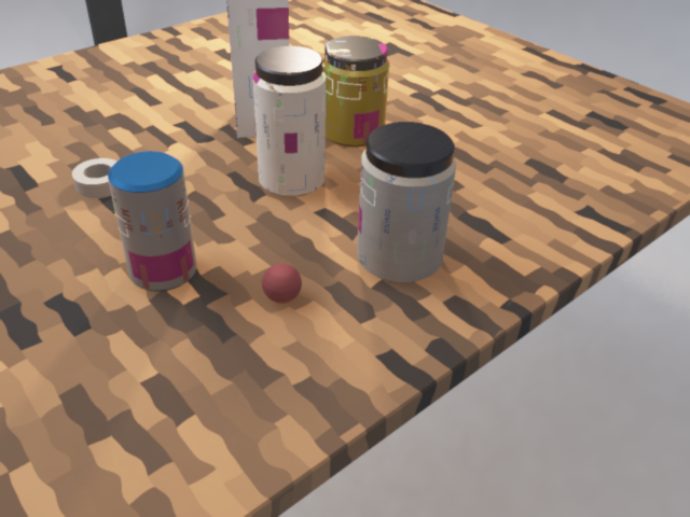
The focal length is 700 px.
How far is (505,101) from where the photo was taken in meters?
1.017

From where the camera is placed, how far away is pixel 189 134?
0.918m

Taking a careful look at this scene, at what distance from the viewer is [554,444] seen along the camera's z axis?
148.7 cm

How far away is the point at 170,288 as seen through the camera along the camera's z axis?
67.4 centimetres

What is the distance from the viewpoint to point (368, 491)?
1387mm

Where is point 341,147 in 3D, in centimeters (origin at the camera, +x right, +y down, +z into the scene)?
(-0.5, -14.4, 90.3)

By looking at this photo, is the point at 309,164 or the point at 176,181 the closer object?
the point at 176,181

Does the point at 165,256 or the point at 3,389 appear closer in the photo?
the point at 3,389

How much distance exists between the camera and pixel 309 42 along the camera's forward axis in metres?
1.168

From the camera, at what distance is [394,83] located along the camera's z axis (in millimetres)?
1054

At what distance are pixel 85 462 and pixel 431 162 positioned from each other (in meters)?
0.371

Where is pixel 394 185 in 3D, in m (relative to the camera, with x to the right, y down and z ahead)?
(0.044, -0.065, 0.622)

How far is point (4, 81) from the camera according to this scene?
1.025 meters

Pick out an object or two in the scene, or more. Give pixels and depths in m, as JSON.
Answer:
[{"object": "ball", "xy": [281, 282], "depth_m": 0.645}, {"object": "jar", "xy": [355, 88], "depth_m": 0.847}, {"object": "can", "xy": [153, 219], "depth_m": 0.621}]

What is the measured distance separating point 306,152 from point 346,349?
0.251 meters

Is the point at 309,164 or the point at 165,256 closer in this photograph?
the point at 165,256

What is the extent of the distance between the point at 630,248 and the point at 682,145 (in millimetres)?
255

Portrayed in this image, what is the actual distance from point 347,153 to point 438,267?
0.252m
